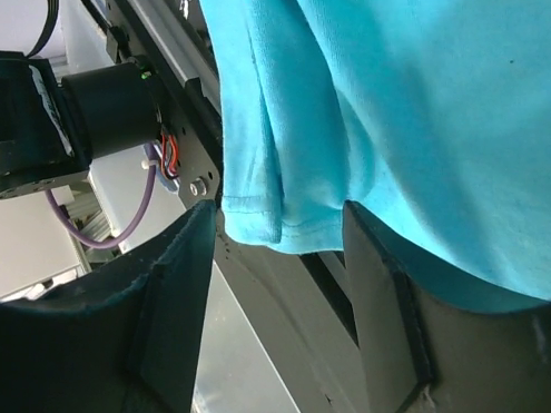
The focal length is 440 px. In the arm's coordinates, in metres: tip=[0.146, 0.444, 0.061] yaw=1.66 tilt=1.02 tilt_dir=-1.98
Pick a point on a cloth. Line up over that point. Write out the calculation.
Cloth: at (423, 41)
Going straight down, the gripper lands at: (356, 178)
Error right in the picture ~ 0.016 m
Error up in the picture ~ 0.055 m
Picture right, in the arm's axes = (cos(yaw), sin(yaw)) = (cos(1.66), sin(1.66)) = (-0.089, 0.996)
Picture up, in the arm's axes = (-sin(yaw), cos(yaw)) = (-0.996, -0.089)
Move = error right * picture right + error up * picture up = 0.016 * (-0.089, 0.996) + 0.055 * (-0.996, -0.089) = (-0.056, 0.011) m
Target = tip + move = (0.146, 0.444) + (-0.056, 0.011) = (0.090, 0.455) m
Length of the move = sqrt((-0.056)**2 + 0.011**2) = 0.057 m
Lined up before moving (within 0.02 m)? 0.057 >= 0.02, so no
